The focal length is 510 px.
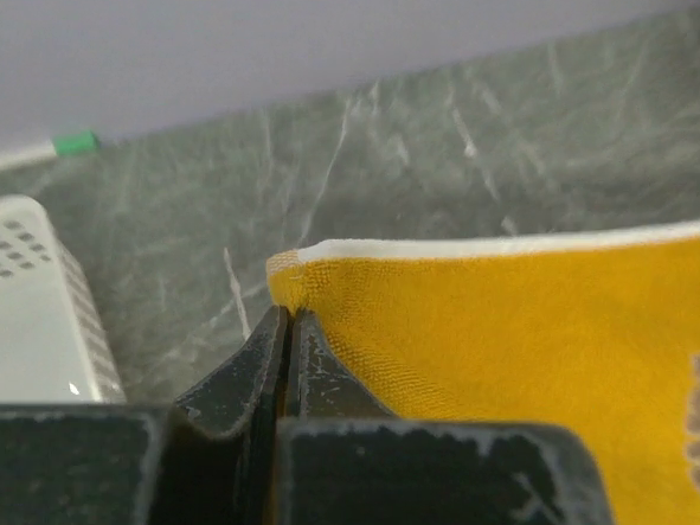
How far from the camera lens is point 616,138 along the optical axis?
1.506 ft

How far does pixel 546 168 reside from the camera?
44.0cm

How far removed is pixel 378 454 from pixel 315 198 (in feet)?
1.246

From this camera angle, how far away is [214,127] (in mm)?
421

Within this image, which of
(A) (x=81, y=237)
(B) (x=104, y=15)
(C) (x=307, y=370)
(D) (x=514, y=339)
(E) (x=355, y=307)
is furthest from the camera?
(A) (x=81, y=237)

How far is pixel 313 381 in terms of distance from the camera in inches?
3.59

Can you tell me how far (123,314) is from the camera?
357mm

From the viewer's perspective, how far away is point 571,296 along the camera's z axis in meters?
0.212

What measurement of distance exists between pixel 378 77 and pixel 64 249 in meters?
0.294

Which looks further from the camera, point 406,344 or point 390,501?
point 406,344

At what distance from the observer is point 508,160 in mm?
439

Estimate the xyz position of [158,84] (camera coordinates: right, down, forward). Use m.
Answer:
(-0.147, -0.136, 0.380)

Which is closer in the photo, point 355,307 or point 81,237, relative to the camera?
point 355,307

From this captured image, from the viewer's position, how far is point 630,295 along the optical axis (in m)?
0.222

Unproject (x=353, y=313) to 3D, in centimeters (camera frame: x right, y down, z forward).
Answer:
(0.1, 1.6, 15.8)

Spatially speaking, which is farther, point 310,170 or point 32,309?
point 310,170

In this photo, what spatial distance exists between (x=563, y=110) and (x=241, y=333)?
34.0 centimetres

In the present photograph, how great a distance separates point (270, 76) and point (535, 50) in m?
0.254

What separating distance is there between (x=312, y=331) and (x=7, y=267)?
30.3 cm

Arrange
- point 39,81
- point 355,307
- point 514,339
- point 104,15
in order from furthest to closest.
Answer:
point 39,81 → point 104,15 → point 514,339 → point 355,307

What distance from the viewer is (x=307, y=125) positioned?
0.431 metres

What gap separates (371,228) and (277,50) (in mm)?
155

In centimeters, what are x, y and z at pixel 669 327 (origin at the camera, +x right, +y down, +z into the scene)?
(13.7, 2.8, 22.8)
